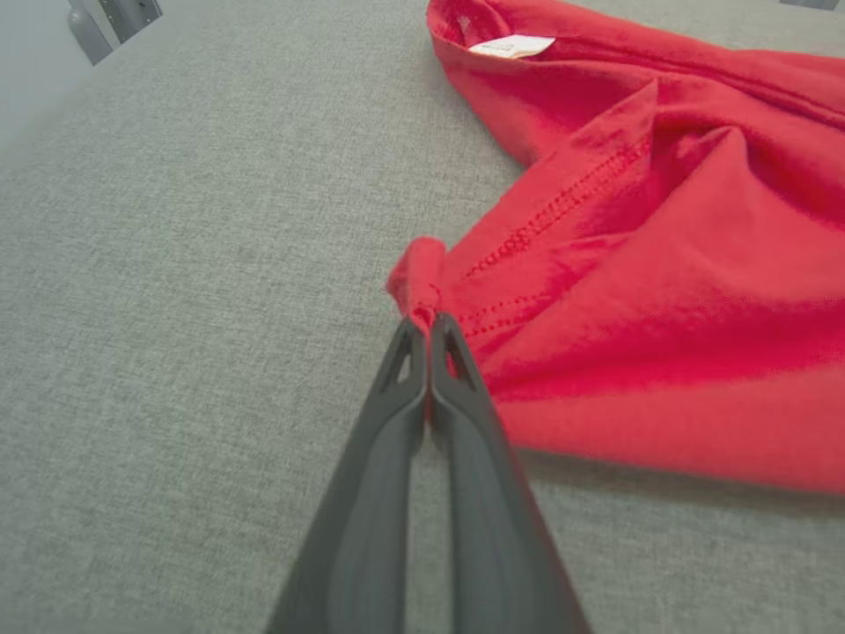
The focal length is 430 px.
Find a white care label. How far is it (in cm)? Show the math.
Pixel: (510, 47)
Endpoints: (473, 46), (548, 46)
Size in pixels = 548 - 473 = 75 px
Real size ≈ 3.5 cm
Distance from the camera = focal length * real size / size in pixels = 430 * 3.5 / 75 = 20.1 cm
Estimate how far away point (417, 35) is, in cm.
25.2
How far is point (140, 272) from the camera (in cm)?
16.7
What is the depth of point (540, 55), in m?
0.194
